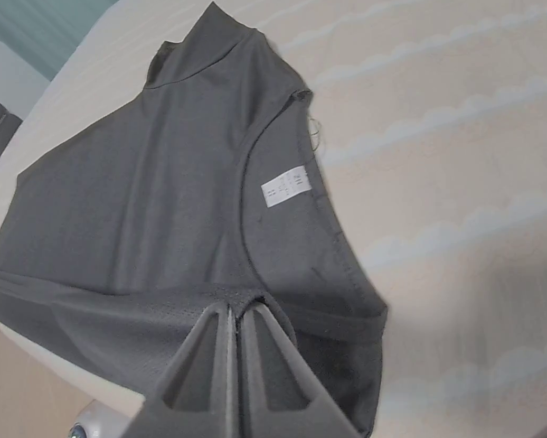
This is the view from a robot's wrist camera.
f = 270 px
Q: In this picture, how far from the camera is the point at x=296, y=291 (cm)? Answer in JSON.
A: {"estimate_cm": 16.5}
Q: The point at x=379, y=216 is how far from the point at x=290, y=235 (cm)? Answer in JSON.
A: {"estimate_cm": 5.6}
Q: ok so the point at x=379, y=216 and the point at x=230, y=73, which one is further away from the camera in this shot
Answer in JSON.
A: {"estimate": "point at x=230, y=73"}
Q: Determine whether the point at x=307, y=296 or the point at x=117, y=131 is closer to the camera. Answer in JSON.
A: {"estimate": "point at x=307, y=296"}
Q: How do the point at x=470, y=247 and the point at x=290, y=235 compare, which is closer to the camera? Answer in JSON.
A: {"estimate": "point at x=470, y=247"}
